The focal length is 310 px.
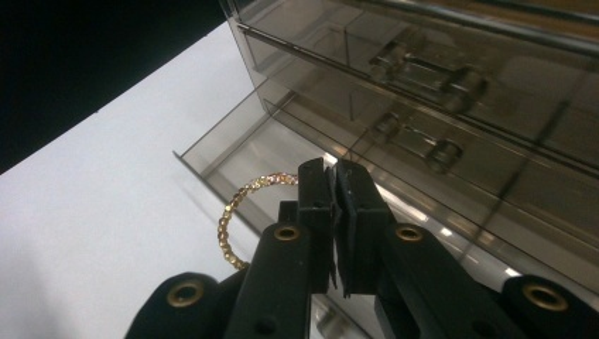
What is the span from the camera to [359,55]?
12.0 centimetres

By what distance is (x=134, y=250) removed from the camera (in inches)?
7.24

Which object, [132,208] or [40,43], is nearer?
[132,208]

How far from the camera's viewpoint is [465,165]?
0.387ft

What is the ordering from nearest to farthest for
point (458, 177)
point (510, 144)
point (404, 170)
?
1. point (510, 144)
2. point (458, 177)
3. point (404, 170)

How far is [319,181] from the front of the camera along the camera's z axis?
91 millimetres

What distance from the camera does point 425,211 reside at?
0.519 feet

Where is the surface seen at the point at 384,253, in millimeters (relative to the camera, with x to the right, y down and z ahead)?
(20, 19, 70)

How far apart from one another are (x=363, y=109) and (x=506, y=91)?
6.1 centimetres

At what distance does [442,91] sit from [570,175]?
0.044 metres

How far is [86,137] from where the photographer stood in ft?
0.833

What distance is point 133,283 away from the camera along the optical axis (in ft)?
0.566

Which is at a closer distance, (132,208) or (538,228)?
(538,228)

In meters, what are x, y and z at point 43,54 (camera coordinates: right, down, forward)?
(-0.218, -0.098, 0.259)

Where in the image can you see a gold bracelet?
(243,212)

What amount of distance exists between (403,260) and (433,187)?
0.361 feet

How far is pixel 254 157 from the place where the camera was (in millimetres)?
203

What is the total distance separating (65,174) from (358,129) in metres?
0.225
